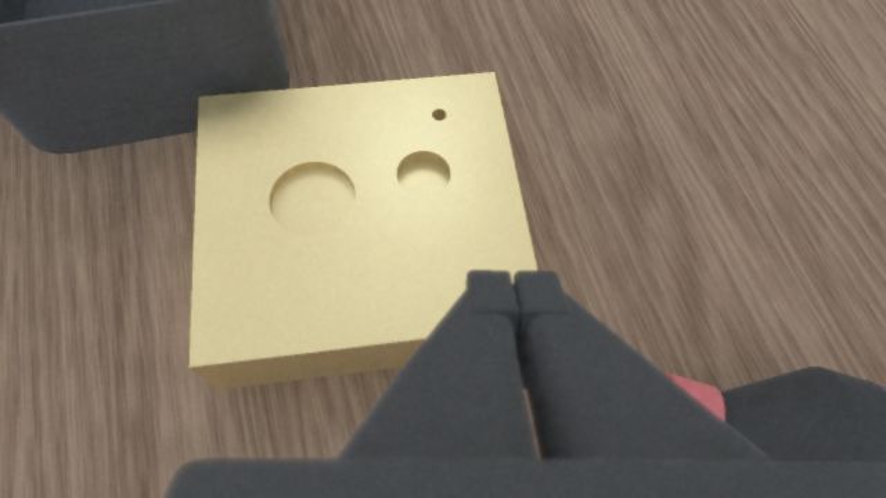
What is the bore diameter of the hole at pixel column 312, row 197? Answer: Around 2.8 cm.
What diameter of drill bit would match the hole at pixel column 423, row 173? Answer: Around 1.9 cm.
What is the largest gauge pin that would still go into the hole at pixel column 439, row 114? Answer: Around 0.5 cm.
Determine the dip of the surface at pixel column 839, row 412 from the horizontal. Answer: Around 38°.
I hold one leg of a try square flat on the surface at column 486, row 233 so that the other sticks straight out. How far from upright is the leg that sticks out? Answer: Around 0°.
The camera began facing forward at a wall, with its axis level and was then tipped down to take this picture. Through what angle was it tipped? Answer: Around 65°.
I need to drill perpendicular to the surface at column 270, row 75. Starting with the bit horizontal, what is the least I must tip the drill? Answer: Around 0°.
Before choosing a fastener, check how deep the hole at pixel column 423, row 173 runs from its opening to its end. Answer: Around 0.6 cm.
